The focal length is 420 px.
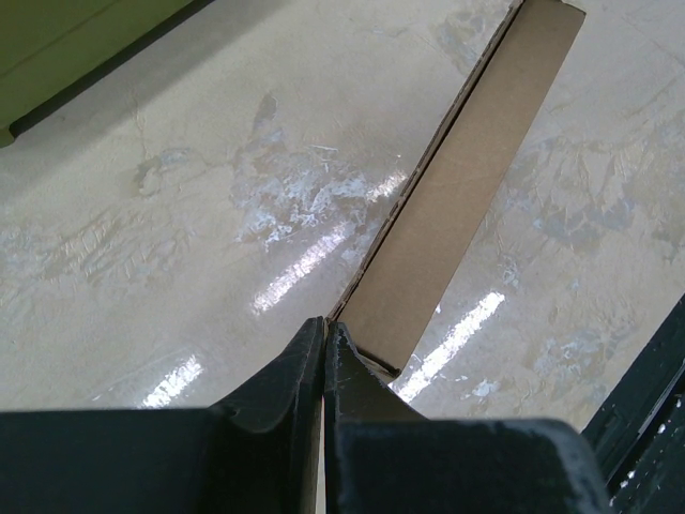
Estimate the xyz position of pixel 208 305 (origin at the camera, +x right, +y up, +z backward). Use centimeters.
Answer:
(-9.5, -3.0, -27.9)

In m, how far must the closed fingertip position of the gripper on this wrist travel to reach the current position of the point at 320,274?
0.146

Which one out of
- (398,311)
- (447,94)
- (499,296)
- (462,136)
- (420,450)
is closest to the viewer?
(420,450)

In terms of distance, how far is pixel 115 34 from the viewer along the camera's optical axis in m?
0.270

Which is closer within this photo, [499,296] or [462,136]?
[462,136]

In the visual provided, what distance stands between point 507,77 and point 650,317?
243 millimetres

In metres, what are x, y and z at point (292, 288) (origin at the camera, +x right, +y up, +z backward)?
(-0.039, -0.019, -0.289)

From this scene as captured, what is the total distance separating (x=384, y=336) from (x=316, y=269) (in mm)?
149

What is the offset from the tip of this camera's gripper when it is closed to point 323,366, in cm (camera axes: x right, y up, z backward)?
(0.2, -0.2, 4.3)

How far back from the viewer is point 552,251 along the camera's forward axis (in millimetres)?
320

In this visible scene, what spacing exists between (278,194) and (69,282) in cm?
15.0

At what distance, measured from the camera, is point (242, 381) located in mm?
272

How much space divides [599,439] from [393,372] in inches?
9.33

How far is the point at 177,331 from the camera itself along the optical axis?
273 millimetres

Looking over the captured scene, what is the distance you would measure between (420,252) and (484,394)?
0.175m

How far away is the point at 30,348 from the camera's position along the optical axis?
0.259 m

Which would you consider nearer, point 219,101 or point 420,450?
point 420,450

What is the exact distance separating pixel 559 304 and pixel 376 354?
22.0 cm

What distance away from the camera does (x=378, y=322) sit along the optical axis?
0.496 ft

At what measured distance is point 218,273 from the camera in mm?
284

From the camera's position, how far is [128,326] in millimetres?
270

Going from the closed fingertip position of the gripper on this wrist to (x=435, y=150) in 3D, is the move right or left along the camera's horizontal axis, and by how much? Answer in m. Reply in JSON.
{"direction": "right", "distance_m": 0.045}

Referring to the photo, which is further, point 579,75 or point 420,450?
point 579,75

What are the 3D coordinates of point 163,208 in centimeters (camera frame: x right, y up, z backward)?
(-12.9, 3.6, -28.8)

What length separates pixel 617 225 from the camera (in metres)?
0.332

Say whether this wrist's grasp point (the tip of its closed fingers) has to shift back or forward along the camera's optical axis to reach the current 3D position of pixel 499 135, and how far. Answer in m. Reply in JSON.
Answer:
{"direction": "forward", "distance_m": 0.031}

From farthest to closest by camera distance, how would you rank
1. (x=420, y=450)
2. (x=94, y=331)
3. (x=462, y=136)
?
(x=94, y=331) → (x=462, y=136) → (x=420, y=450)
